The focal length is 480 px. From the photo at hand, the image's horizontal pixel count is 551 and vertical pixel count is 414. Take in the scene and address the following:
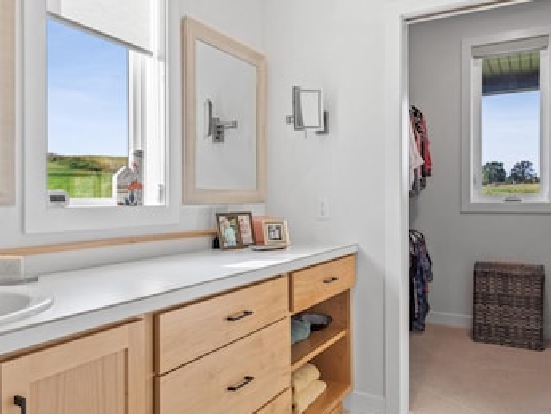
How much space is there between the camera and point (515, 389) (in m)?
2.94

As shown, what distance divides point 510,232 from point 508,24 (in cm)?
167

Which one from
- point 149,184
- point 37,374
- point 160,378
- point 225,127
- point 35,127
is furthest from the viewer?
point 225,127

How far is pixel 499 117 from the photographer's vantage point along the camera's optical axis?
13.4ft

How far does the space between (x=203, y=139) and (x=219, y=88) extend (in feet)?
1.00

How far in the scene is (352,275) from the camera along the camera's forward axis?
259 centimetres

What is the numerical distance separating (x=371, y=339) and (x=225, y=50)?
1.73m

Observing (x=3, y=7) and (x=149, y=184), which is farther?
(x=149, y=184)

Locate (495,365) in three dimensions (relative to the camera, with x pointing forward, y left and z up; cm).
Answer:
(334, -146, -105)

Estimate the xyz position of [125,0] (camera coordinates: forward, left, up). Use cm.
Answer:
(200, 64, 88)

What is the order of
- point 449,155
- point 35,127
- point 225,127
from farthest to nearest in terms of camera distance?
1. point 449,155
2. point 225,127
3. point 35,127

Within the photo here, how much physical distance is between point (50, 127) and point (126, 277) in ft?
2.04

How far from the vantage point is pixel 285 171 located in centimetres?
283

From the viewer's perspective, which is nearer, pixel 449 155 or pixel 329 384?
pixel 329 384

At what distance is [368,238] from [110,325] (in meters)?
1.68

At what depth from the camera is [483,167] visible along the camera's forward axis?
4.17 meters

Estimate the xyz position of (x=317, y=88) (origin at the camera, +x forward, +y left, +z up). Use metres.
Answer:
(2.73, -0.23, 0.68)

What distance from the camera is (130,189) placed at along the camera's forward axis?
2.06 m

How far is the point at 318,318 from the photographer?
2.62m

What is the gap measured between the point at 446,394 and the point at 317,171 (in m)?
1.47

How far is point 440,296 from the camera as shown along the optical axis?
4284 millimetres

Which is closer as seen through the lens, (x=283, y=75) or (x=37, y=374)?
(x=37, y=374)

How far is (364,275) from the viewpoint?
2626 millimetres
